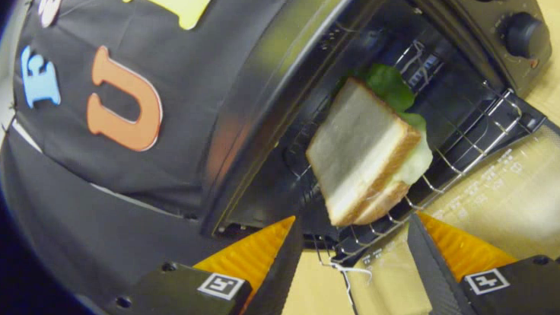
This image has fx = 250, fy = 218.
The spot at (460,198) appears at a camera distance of 6.9 in.
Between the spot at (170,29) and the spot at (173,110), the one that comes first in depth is the spot at (170,29).
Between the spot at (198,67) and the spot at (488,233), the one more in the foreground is the spot at (488,233).
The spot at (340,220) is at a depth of 7.0 in.
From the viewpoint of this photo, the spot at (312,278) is 12.8 in away.
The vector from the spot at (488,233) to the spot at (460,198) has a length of 2.0 in.
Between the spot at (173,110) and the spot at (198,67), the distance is 6.3 in.
